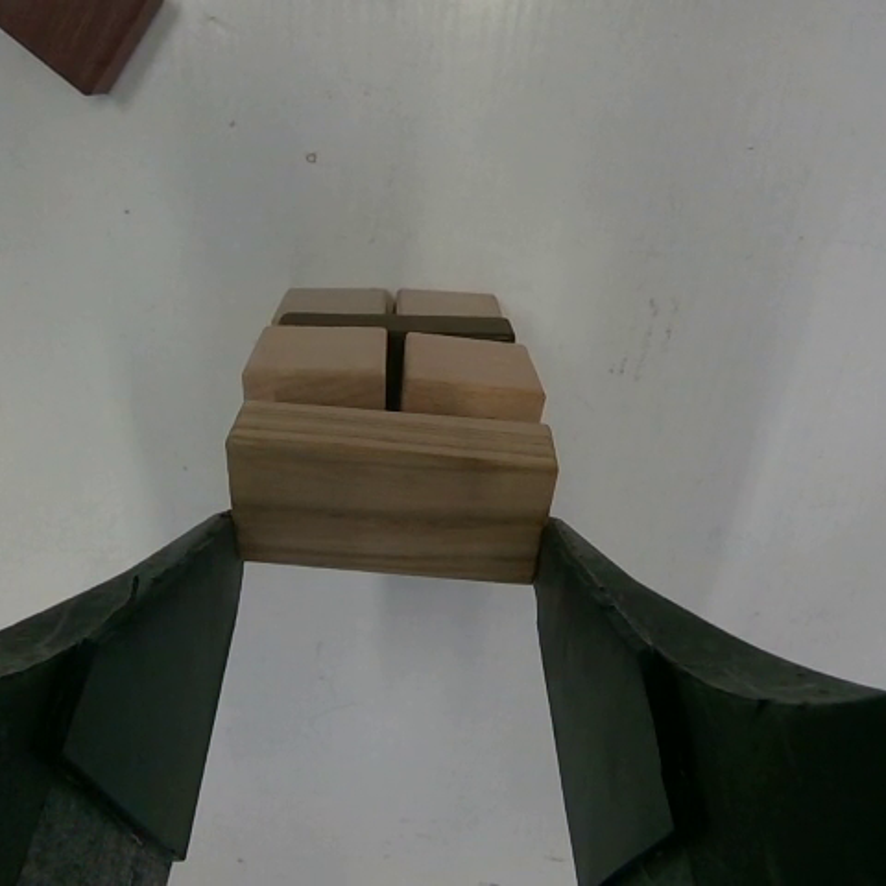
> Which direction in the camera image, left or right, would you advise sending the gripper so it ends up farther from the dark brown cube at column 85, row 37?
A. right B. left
A
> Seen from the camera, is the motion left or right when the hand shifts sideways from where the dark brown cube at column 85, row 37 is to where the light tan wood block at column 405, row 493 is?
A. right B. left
A
